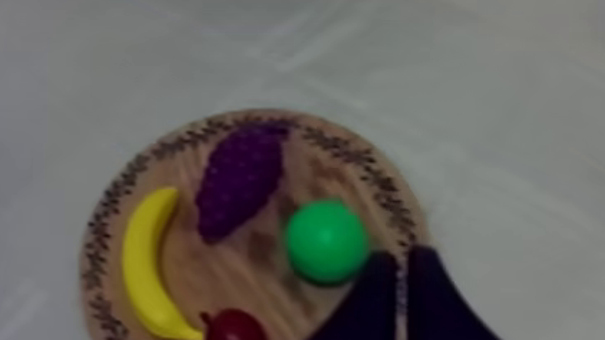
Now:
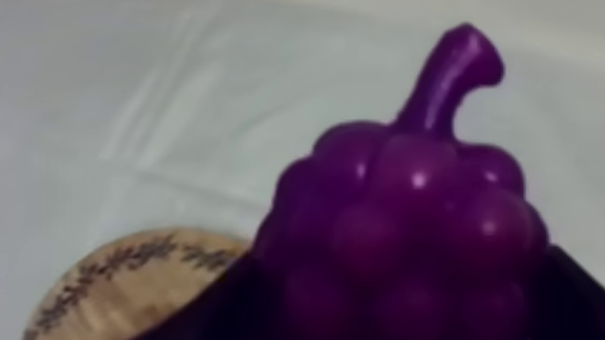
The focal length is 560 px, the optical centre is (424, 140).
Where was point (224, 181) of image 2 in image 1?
[351, 96]
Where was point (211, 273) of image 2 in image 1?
[325, 151]
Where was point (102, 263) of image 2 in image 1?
[229, 122]
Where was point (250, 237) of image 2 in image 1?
[363, 136]
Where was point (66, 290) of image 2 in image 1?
[189, 133]
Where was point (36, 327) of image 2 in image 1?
[150, 154]
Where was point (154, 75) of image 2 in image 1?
[310, 13]
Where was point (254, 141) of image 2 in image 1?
[382, 76]
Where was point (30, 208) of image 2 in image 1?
[173, 74]
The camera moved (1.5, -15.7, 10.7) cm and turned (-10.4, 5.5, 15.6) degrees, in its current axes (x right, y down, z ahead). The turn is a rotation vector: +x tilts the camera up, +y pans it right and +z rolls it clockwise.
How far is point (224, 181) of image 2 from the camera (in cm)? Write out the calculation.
Match in image 1: (351, 96)
Lens distortion: too large to triangulate
Estimated depth: about 46.2 cm
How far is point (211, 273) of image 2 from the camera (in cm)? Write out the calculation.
Match in image 1: (325, 151)
Lens distortion: too large to triangulate
Estimated depth: about 41.2 cm
